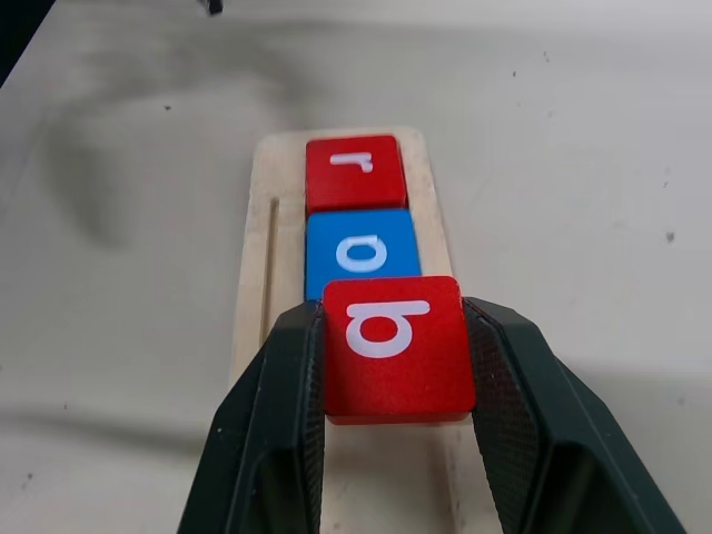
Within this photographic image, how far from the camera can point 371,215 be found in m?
0.128

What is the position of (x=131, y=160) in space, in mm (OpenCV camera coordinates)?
(-80, -39, 160)

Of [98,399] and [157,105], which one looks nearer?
[98,399]

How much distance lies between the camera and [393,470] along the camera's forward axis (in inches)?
3.97

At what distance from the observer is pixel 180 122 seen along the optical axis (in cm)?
16.9

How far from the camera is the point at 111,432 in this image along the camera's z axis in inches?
4.29

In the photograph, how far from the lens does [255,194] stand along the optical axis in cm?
14.6

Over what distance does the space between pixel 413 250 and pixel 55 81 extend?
0.578 feet

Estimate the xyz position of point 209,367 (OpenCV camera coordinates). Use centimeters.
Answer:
(-3.7, 2.7, 11.6)

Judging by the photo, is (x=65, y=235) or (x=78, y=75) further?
(x=78, y=75)

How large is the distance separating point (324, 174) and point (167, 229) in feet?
0.179

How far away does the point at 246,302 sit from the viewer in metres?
0.124

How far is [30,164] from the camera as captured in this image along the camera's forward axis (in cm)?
16.2

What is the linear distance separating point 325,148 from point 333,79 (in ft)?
0.168

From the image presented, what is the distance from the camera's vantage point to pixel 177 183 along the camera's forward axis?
0.153 m

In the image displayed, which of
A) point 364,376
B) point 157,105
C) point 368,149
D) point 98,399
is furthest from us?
point 157,105

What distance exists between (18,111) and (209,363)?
0.146 metres

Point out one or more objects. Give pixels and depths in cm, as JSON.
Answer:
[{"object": "wooden tray", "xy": [251, 277], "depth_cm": 12.9}]
